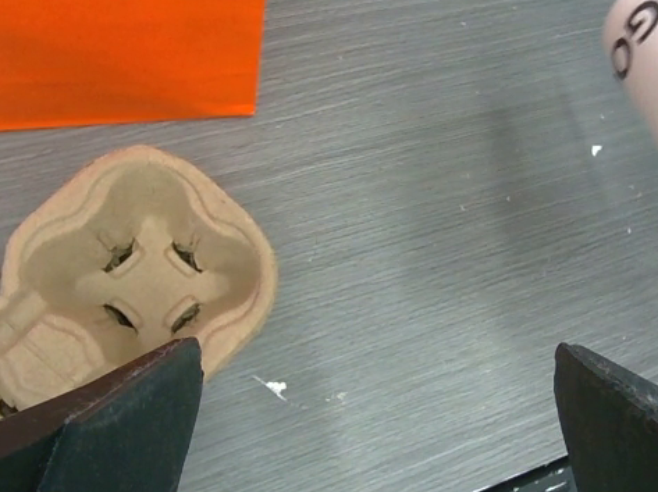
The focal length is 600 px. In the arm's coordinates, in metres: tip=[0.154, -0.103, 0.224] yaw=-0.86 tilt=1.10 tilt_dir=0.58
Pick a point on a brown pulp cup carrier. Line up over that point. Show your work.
Brown pulp cup carrier: at (138, 268)
Going straight down, the gripper lands at: (291, 386)
Error right in the image: about -0.084 m
Error up in the image: about 0.058 m
Image right, in the arm's axes = (cos(yaw), sin(yaw)) = (cos(-0.86), sin(-0.86)) = (0.652, -0.758)
Image up, in the arm's axes = (-sin(yaw), cos(yaw)) = (0.758, 0.652)
Move = error right * image right + error up * image up = -0.084 * (0.652, -0.758) + 0.058 * (0.758, 0.652) = (-0.011, 0.101) m
New position = tip + move = (0.154, -0.103) + (-0.011, 0.101) = (0.143, -0.002) m
Distance to move = sqrt((-0.011)^2 + 0.101^2) = 0.102 m
Lined up before the move (within 0.02 m)? 0.102 >= 0.02, so no
